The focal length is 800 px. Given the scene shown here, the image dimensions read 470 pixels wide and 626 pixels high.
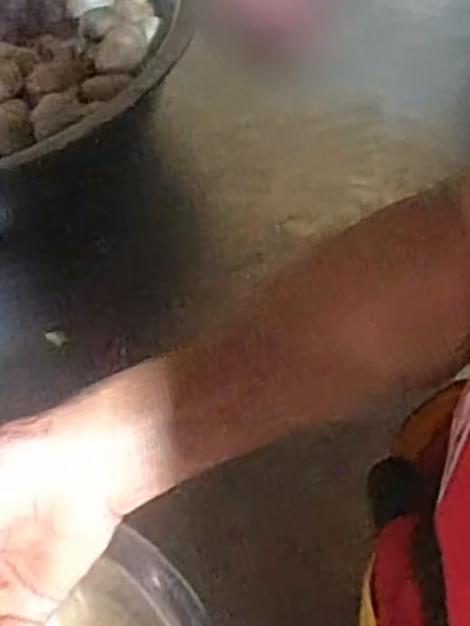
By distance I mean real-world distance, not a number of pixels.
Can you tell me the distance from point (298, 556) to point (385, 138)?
422 mm

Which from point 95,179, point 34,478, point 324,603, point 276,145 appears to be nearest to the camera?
point 34,478

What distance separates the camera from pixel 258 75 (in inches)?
35.18

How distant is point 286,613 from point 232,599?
3.6 cm

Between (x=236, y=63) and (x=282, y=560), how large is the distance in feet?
1.83

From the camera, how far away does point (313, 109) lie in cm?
84.5

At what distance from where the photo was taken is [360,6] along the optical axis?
38.03 inches

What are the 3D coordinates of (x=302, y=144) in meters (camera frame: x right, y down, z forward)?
(0.066, -0.165, 0.771)

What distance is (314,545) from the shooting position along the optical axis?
549mm

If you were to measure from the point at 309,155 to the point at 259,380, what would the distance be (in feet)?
1.30

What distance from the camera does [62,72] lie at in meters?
0.65

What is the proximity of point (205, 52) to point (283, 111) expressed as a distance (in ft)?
0.38

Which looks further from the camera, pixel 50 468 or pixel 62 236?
pixel 62 236

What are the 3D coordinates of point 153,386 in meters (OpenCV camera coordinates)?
(-0.040, 0.035, 0.412)

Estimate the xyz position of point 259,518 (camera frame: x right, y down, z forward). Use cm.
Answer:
(1.7, 13.5, 55.5)

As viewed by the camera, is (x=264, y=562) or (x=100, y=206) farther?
(x=100, y=206)

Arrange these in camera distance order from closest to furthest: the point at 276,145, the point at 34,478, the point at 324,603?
the point at 34,478 → the point at 324,603 → the point at 276,145

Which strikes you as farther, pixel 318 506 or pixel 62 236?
pixel 62 236

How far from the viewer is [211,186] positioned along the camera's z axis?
0.72 meters

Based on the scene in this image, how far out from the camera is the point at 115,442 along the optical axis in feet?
1.33

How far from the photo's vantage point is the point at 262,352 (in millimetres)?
419

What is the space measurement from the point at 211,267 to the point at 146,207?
0.08m

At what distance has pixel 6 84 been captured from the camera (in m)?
0.63
